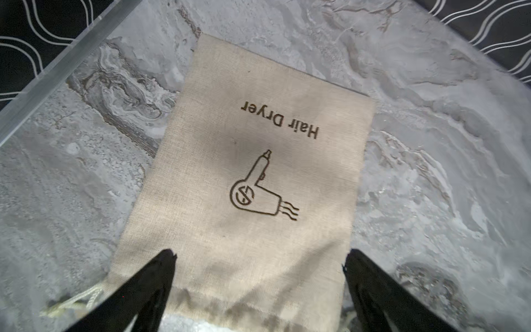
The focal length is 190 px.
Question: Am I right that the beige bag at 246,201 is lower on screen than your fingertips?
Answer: No.

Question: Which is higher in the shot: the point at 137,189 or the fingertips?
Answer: The point at 137,189 is higher in the shot.

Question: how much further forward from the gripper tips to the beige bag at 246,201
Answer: Roughly 88mm ahead of the tips.

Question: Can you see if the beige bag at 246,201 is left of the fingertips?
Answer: yes

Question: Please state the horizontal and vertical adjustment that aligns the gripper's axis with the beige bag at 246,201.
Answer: Shift 16mm left and 35mm down.

